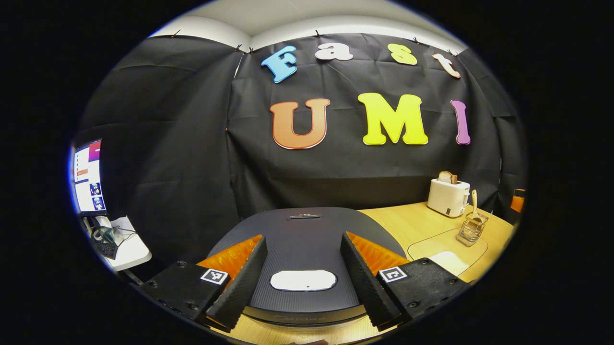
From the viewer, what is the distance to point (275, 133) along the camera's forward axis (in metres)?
0.688

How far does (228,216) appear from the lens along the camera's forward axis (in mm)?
734

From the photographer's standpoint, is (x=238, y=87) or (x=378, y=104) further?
(x=238, y=87)

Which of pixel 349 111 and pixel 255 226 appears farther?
pixel 349 111

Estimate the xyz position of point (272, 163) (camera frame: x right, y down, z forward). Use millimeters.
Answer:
(-152, -55, 688)

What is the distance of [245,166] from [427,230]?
859 mm

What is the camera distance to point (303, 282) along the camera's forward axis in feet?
0.287

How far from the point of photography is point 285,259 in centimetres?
12.0

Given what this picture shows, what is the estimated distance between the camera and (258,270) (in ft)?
0.316

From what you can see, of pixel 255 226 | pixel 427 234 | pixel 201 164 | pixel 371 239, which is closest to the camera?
pixel 371 239

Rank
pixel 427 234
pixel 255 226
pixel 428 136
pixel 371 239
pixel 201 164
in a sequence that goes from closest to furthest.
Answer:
pixel 371 239
pixel 255 226
pixel 427 234
pixel 428 136
pixel 201 164

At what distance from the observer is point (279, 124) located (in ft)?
2.249

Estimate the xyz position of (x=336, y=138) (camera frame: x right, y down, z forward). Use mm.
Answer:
(131, -172, 637)

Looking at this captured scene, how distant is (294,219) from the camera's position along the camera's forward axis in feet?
0.697

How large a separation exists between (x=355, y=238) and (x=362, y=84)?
743 millimetres

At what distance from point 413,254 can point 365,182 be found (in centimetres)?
41.3

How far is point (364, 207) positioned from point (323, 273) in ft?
2.080

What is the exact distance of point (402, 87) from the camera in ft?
1.665

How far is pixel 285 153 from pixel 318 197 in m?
0.275

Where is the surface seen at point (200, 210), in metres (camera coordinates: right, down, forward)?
(-0.526, 0.207, 0.609)

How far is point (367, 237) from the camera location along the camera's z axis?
150 millimetres

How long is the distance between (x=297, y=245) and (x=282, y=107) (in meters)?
0.716

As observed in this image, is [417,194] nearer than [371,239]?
No
